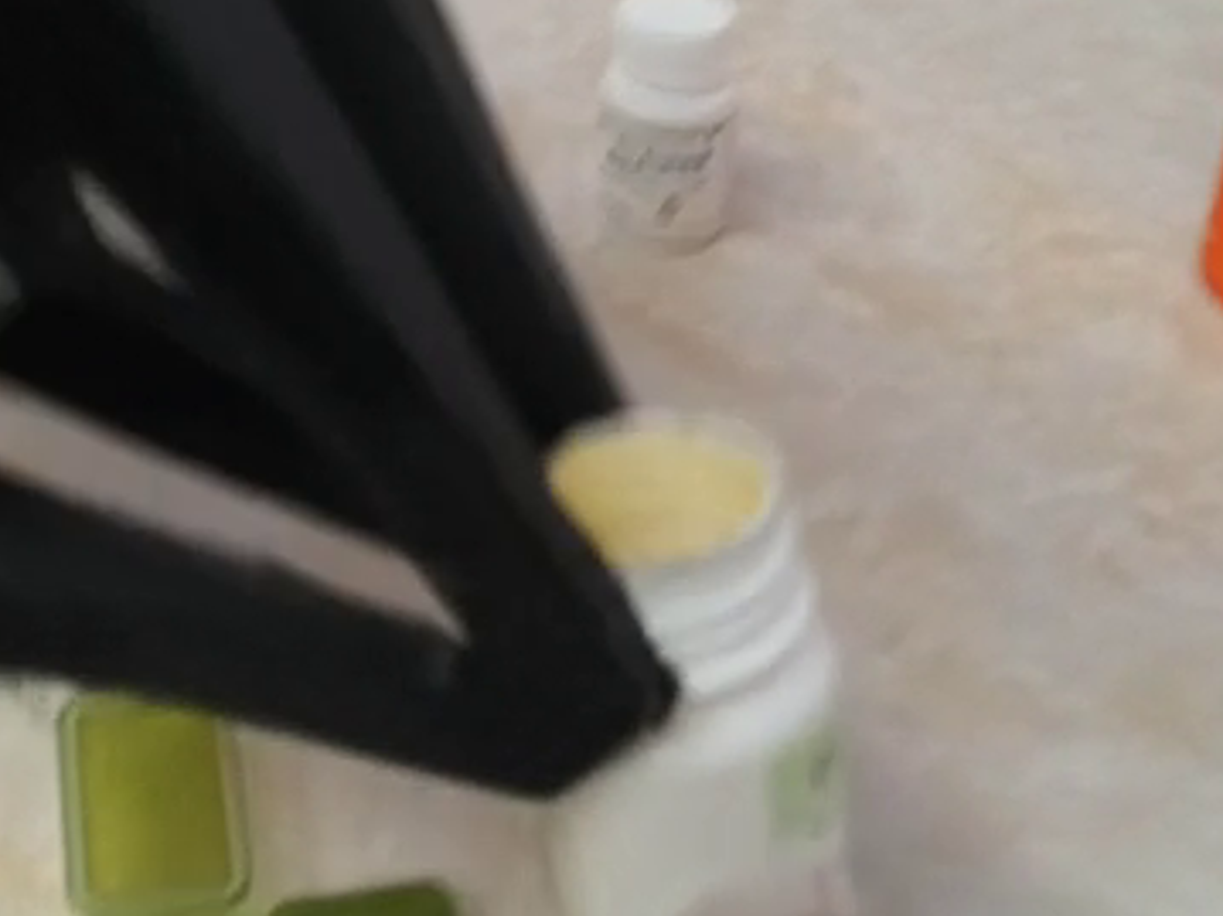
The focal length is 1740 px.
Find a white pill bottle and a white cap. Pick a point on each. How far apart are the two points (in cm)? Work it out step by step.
White pill bottle: pixel (696, 849), depth ≈ 14.6 cm
White cap: pixel (676, 22), depth ≈ 40.7 cm
Difference across the image ≈ 11.2 cm
Depth difference = 40.7 - 14.6 = 26.1 cm
Total distance = √(difference across the image² + depth difference²) = √(11.2² + 26.1²) = 28.4 cm
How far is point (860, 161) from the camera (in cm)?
47.0
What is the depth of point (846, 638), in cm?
32.5
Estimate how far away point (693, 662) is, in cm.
13.9
